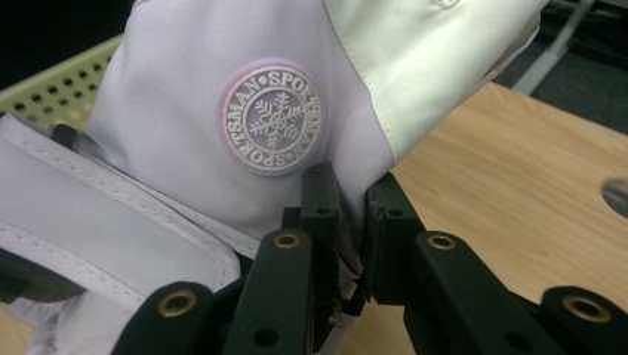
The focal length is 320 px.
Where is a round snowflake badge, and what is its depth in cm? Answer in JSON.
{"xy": [271, 116], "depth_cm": 9.2}
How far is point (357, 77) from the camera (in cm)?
9.4
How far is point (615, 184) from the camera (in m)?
0.30
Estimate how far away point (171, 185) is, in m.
0.10
